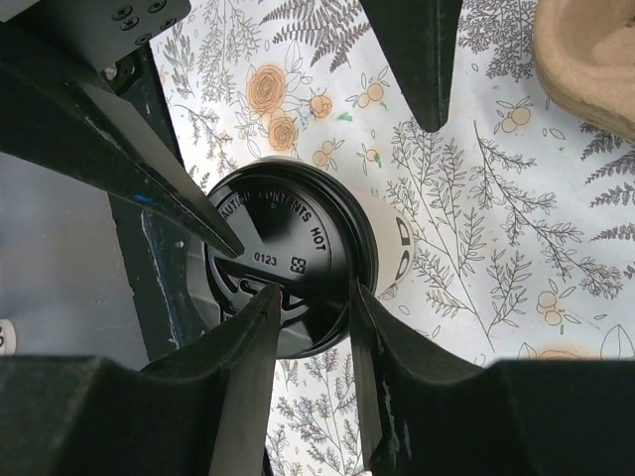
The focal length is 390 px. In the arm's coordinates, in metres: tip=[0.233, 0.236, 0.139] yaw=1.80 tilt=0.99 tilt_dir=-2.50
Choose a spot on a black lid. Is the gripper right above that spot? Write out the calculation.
Black lid: at (301, 225)
Where the gripper would land: (324, 290)
Gap right in the picture ~ -0.008 m
Gap up in the picture ~ 0.026 m
Picture right, in the arm's axes = (cos(yaw), sin(yaw)) = (cos(1.80), sin(1.80)) = (-0.227, 0.974)
Picture up, in the arm's axes = (-sin(yaw), cos(yaw)) = (-0.974, -0.227)
Move = gap right * picture right + gap up * picture up = -0.008 * (-0.227, 0.974) + 0.026 * (-0.974, -0.227) = (-0.024, -0.014) m
New position = tip + move = (0.233, 0.236) + (-0.024, -0.014) = (0.209, 0.222) m
Distance to move = sqrt((-0.024)**2 + (-0.014)**2) = 0.028 m
Lined up (within 0.02 m)? 0.028 >= 0.02, so no
